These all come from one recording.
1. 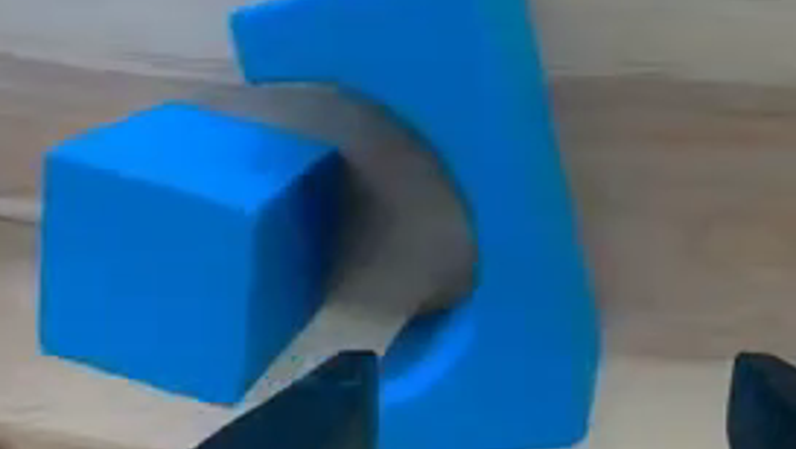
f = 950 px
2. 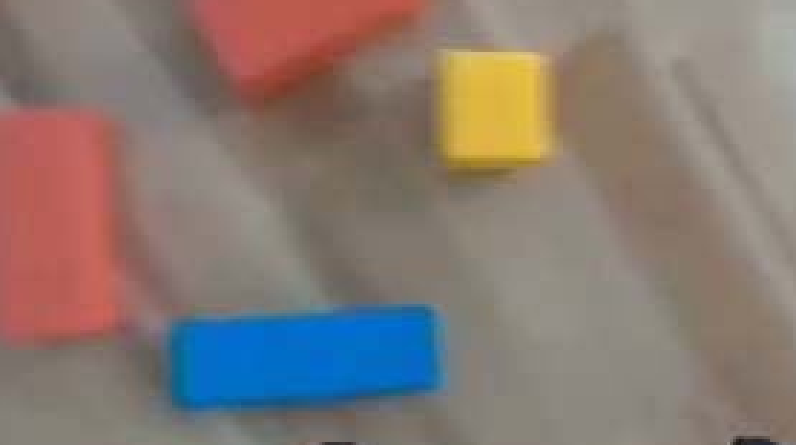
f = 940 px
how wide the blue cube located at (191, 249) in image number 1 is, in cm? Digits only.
4.3

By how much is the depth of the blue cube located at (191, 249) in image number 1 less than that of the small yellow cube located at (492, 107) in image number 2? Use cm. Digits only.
14.4

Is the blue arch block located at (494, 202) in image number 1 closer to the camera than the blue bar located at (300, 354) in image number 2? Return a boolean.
True

